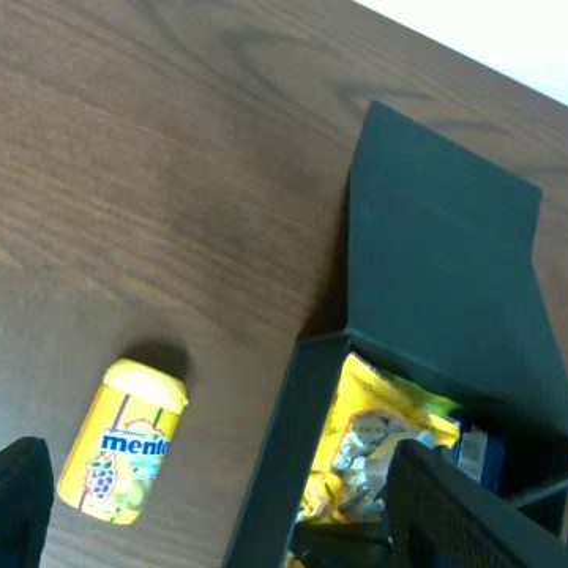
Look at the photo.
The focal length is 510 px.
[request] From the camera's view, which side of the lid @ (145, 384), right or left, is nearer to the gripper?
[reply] right
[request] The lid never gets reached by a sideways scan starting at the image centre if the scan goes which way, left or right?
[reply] right
